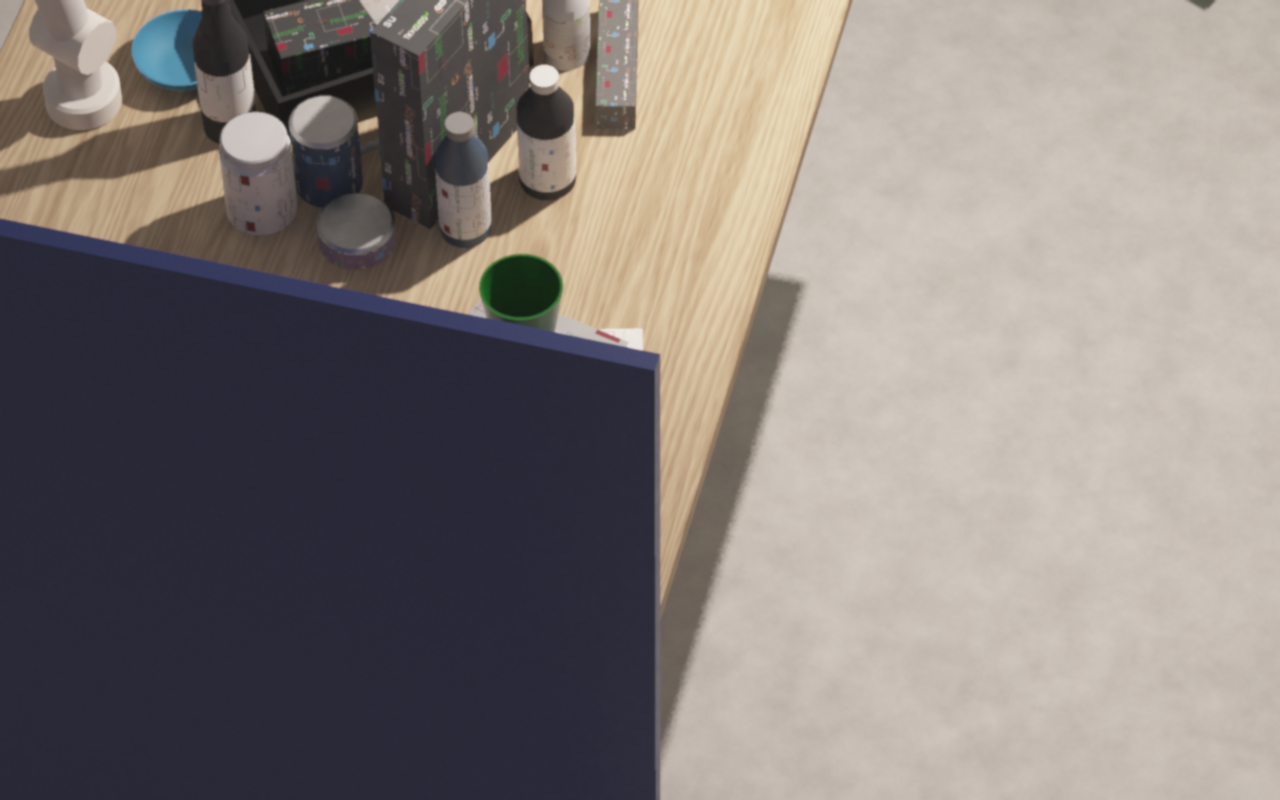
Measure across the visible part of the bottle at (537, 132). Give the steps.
True size: about 6.3 cm
Opposite edges: (517, 133), (574, 132)
Size in pixels = sqrt((574 - 517)^2 + (133 - 132)^2) = 57 px
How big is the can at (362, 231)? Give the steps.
True size: about 8.4 cm
Opposite edges: (317, 231), (395, 231)
Size in pixels = 395 - 317 = 78 px
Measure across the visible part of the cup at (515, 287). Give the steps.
True size: about 8.5 cm
Opposite edges: (480, 280), (561, 296)
Size in pixels = sqrt((561 - 480)^2 + (296 - 280)^2) = 83 px
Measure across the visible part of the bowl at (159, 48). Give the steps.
True size: about 6.9 cm
Opposite edges: (132, 47), (192, 50)
Size in pixels = sqrt((192 - 132)^2 + (50 - 47)^2) = 60 px
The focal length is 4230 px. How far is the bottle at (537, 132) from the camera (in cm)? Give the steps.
Distance from the camera = focal length * true size / size in pixels = 4230 * 6.3 / 57 = 467.5 cm
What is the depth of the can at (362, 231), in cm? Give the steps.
Distance from the camera = focal length * true size / size in pixels = 4230 * 8.4 / 78 = 455.5 cm
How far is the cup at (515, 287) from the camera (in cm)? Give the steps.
Distance from the camera = focal length * true size / size in pixels = 4230 * 8.5 / 83 = 433.2 cm
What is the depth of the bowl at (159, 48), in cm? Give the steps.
Distance from the camera = focal length * true size / size in pixels = 4230 * 6.9 / 60 = 486.4 cm
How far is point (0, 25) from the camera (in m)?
5.774
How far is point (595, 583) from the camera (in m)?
4.203
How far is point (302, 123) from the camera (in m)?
4.555
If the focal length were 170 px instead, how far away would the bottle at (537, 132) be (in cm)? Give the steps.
Distance from the camera = focal length * true size / size in pixels = 170 * 6.3 / 57 = 18.8 cm
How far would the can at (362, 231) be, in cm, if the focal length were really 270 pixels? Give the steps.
Distance from the camera = focal length * true size / size in pixels = 270 * 8.4 / 78 = 29.1 cm
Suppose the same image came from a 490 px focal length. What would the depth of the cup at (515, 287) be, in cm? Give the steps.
Distance from the camera = focal length * true size / size in pixels = 490 * 8.5 / 83 = 50.2 cm
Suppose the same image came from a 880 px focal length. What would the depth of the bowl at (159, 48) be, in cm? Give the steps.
Distance from the camera = focal length * true size / size in pixels = 880 * 6.9 / 60 = 101.2 cm
